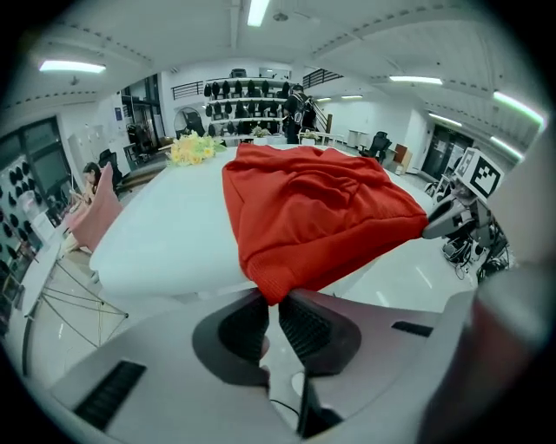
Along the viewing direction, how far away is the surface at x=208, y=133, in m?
~2.23 m.
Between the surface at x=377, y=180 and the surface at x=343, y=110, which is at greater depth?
The surface at x=343, y=110.
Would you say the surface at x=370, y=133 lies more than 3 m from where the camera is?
Yes.
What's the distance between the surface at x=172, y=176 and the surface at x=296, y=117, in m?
~1.90 m.
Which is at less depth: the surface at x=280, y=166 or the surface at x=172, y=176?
The surface at x=280, y=166.
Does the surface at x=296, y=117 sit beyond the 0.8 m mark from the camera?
Yes.
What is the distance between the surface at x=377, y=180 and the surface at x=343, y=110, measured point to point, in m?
~7.28 m.
